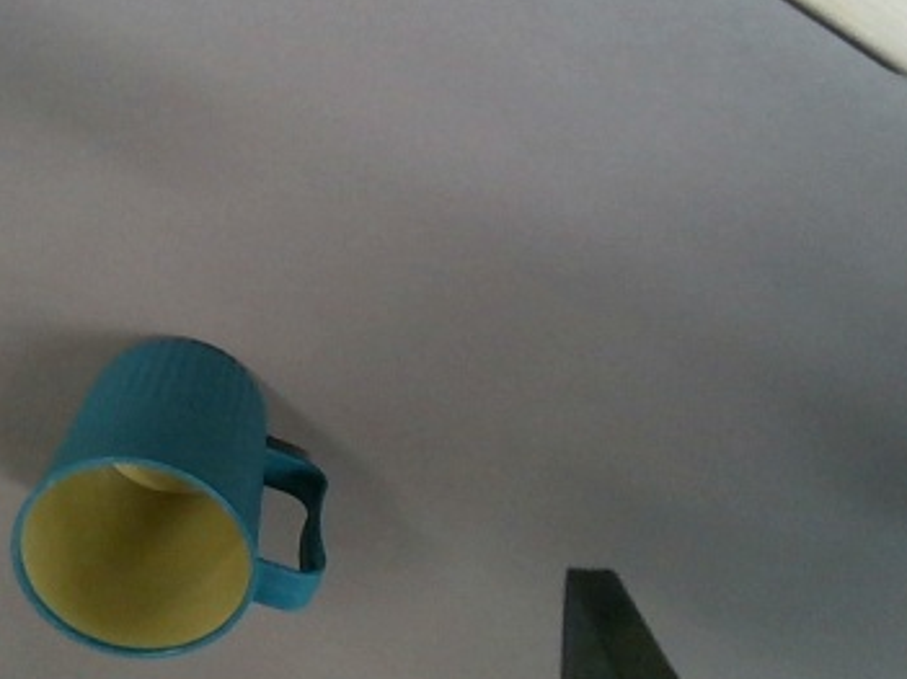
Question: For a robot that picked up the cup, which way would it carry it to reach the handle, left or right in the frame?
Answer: Right

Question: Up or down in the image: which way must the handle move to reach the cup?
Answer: Down

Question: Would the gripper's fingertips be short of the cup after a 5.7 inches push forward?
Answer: Yes

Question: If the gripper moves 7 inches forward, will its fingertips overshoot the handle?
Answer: No

